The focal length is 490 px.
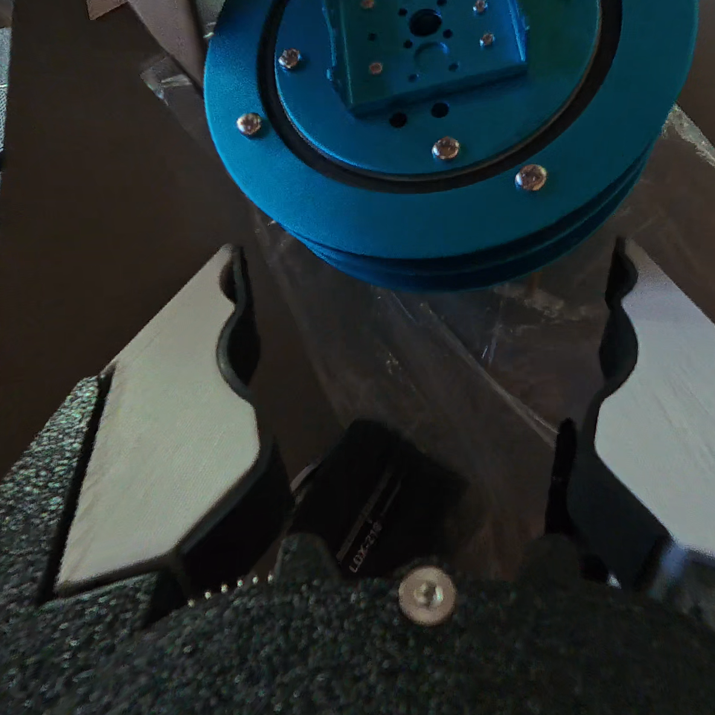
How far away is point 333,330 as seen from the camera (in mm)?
186

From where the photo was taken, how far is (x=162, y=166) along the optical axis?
0.23 m

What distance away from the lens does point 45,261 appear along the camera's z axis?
9.46 inches

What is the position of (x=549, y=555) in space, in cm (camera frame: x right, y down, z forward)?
(2.4, 2.3, 5.9)

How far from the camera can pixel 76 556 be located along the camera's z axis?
6.9cm

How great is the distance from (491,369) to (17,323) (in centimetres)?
20.8

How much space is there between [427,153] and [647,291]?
0.187ft

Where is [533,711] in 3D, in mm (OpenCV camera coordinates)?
(16, 31, 47)

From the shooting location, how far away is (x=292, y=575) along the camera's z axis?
0.207 ft

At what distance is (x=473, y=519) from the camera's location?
0.16 m

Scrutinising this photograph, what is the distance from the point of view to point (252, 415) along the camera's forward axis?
0.272ft

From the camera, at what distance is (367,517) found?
0.505ft

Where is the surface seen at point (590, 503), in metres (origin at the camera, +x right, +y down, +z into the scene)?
(0.035, 0.021, 0.071)

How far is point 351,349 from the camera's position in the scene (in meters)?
0.18
